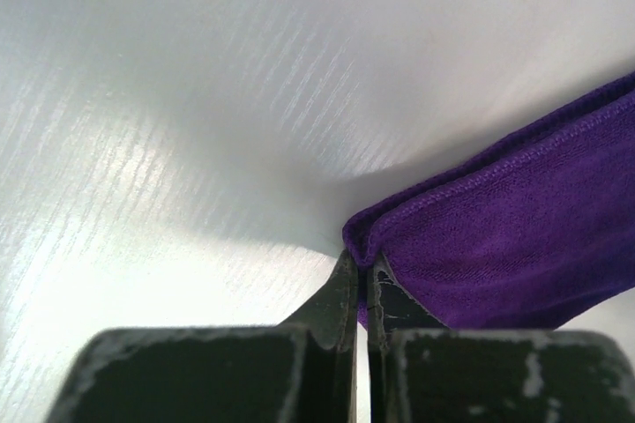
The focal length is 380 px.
Prompt: I need to center on the purple cloth @ x=538, y=229. Shift left or right? Tell me briefly.
Response: right

Prompt: how far forward along the approach axis is the purple cloth @ x=538, y=229 relative to the finger tips
Tell me briefly.
Response: 2.6 centimeters or so.

